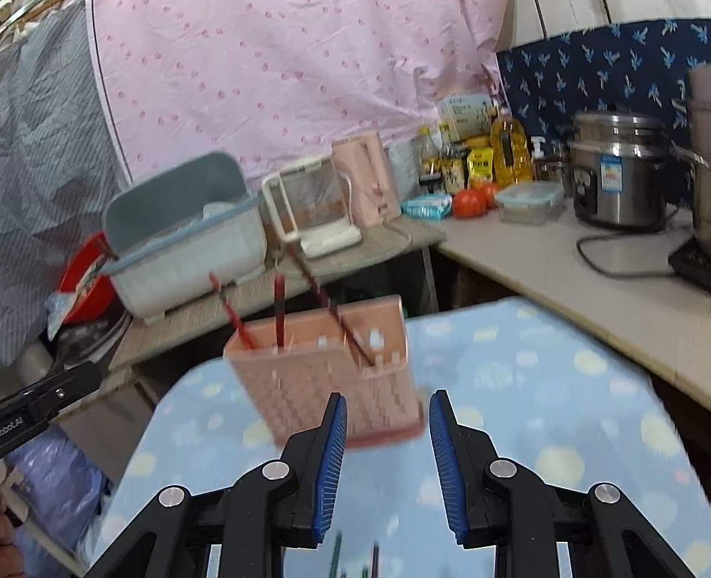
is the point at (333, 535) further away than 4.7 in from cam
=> yes
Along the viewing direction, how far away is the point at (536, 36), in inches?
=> 35.1 in
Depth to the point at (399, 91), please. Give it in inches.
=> 40.1 in
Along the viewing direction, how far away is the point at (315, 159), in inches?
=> 29.8 in
